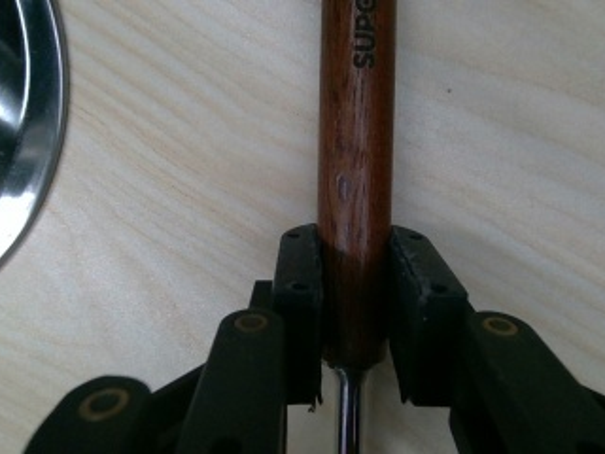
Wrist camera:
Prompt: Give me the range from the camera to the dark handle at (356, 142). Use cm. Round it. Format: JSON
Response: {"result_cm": 8}

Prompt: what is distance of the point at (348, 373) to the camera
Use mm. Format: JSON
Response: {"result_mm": 83}

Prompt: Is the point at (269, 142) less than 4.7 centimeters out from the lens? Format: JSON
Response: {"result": false}

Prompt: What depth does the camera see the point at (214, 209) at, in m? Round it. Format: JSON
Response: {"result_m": 0.11}

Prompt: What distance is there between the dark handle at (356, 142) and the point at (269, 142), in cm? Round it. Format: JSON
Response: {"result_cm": 4}

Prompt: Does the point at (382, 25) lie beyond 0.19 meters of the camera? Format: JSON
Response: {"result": false}

